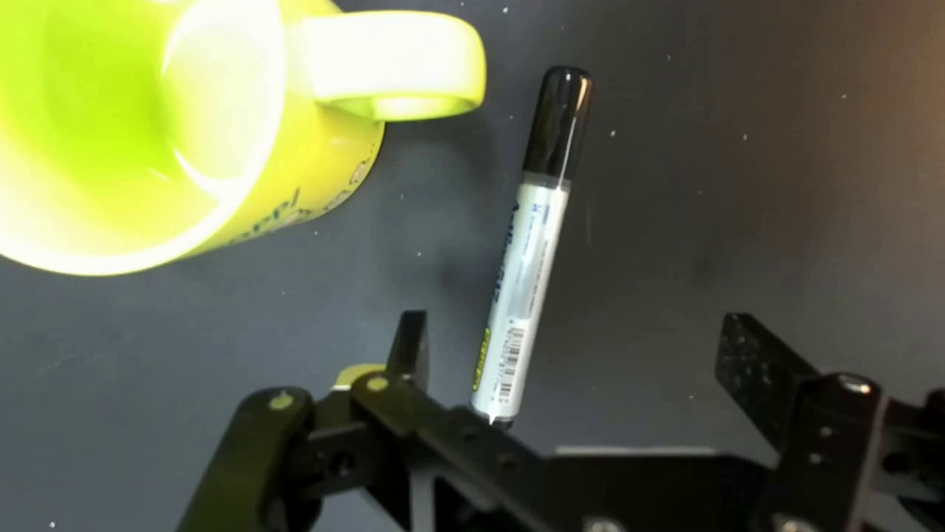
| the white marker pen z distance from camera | 17.8 cm |
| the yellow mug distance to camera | 17.6 cm |
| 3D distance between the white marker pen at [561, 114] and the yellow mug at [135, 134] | 13.9 cm |
